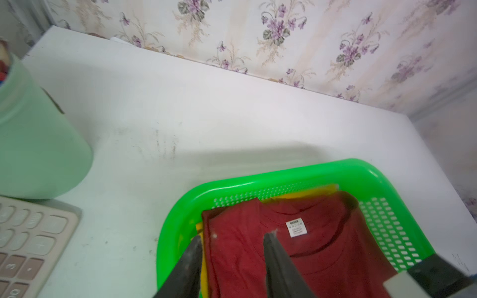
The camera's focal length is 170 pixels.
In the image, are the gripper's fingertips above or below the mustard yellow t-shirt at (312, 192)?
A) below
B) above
A

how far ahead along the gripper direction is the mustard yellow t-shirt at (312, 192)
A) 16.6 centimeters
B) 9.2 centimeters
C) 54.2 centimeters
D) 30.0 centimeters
A

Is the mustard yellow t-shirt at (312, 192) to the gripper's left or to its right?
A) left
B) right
B

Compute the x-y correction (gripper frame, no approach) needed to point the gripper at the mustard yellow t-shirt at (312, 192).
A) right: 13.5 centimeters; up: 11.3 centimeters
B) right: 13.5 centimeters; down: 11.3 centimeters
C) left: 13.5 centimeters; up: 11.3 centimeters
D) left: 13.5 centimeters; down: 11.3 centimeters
B

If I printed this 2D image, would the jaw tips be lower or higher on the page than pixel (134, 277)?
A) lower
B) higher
B

